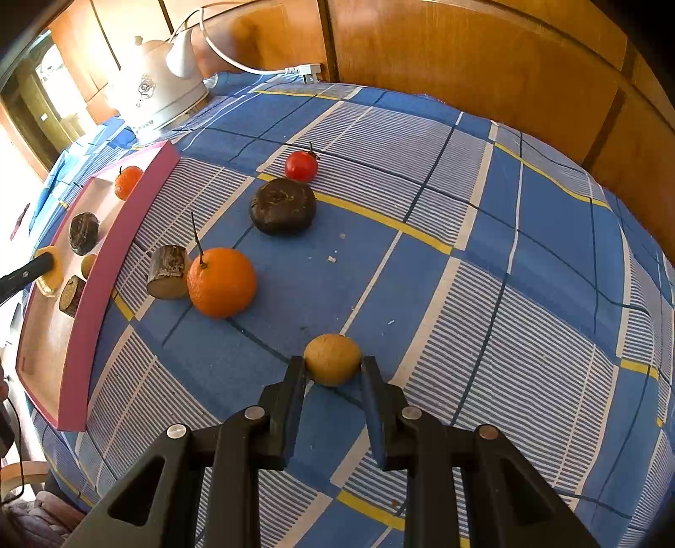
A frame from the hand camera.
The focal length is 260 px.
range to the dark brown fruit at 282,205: 0.15 metres
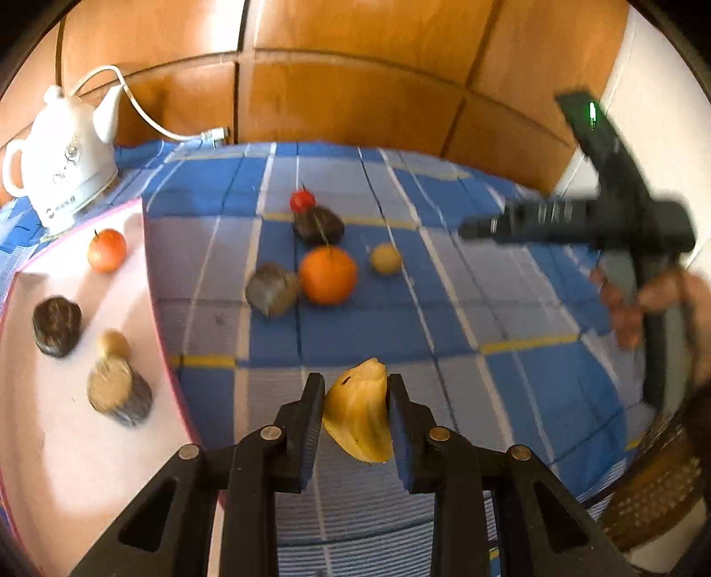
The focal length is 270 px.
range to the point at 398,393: 0.10 metres
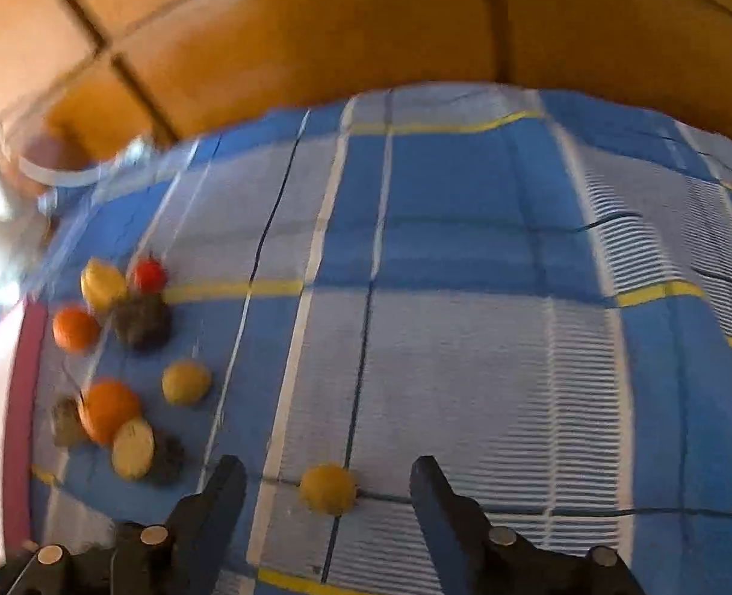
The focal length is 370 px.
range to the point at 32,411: 0.22 metres
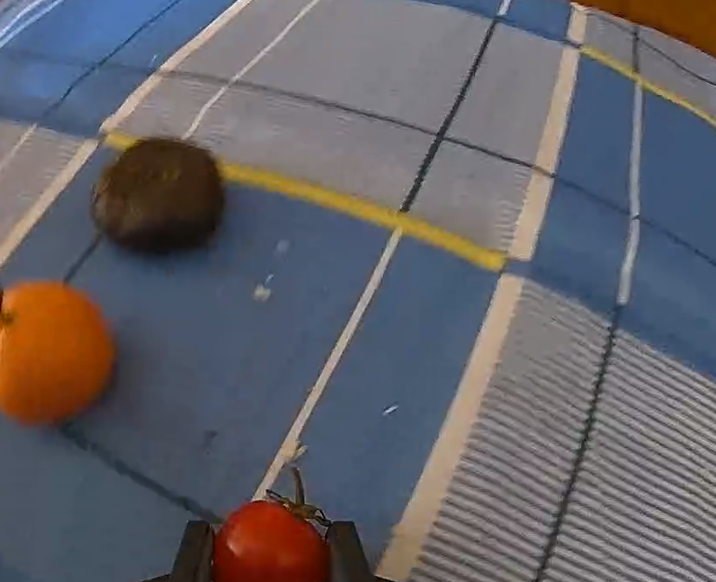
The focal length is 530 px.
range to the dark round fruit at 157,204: 0.16 metres
